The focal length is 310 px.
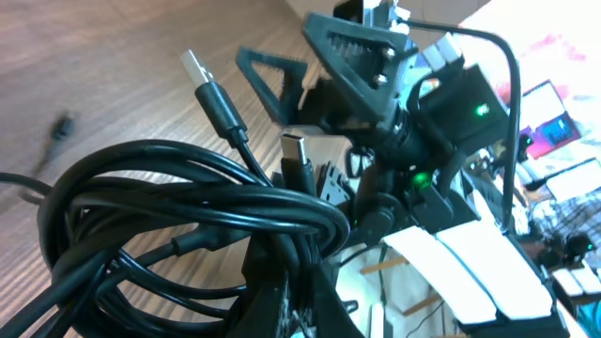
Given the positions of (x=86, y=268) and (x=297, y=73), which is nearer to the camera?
(x=86, y=268)

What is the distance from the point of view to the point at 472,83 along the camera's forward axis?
251 mm

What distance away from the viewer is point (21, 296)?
8.35 inches

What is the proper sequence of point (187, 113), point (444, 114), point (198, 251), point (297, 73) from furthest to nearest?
point (187, 113)
point (198, 251)
point (297, 73)
point (444, 114)

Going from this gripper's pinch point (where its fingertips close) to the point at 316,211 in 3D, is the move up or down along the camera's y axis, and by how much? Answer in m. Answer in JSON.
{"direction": "up", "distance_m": 0.020}

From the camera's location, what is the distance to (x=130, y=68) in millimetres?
353

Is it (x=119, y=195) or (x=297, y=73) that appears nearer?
(x=119, y=195)

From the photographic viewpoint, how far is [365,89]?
200mm

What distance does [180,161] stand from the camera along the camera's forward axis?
0.305 ft

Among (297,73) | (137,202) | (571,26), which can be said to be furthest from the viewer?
(571,26)

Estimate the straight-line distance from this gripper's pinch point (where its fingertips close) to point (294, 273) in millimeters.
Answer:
3

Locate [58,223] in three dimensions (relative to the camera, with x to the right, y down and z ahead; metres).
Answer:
(-0.078, 0.017, 0.097)

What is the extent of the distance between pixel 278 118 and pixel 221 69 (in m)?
0.226

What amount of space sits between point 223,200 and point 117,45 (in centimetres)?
36.4

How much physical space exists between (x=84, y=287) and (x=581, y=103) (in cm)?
347.5

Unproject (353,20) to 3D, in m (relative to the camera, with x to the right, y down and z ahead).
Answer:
(0.047, -0.135, 0.273)

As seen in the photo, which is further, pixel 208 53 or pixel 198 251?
pixel 208 53

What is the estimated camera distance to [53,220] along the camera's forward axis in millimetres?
96

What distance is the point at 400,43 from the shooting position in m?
0.206

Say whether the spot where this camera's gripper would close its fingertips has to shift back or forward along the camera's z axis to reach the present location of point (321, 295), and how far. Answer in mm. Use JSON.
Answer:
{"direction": "back", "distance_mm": 25}

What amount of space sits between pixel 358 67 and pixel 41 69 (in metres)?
0.295

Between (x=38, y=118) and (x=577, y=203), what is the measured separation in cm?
172.9

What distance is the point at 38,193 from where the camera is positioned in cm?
24.2

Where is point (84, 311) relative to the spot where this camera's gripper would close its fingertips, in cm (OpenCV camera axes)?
(-7.0, 1.3, 0.4)

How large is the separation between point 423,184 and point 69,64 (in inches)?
14.80

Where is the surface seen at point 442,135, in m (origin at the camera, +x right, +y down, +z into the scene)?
(0.129, -0.031, 0.277)

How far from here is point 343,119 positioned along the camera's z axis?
0.846 ft
